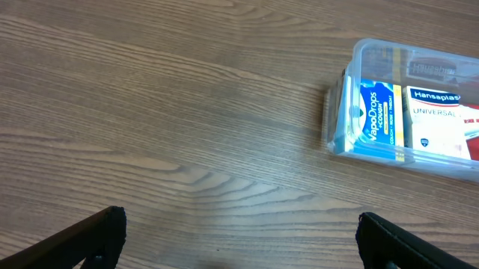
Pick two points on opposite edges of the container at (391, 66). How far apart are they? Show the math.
Real span: about 15.3 cm
Edges: (397, 166), (420, 48)
Span in pixels = sqrt((420 - 397)^2 + (166 - 48)^2) = 120 px
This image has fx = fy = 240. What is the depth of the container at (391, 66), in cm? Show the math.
Depth = focal length * real span / span in pixels = 240 * 15.3 / 120 = 30.6 cm
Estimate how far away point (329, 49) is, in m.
0.393
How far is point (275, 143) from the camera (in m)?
0.343
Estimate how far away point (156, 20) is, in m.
0.382
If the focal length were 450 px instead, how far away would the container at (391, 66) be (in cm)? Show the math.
Depth = focal length * real span / span in pixels = 450 * 15.3 / 120 = 57.4 cm
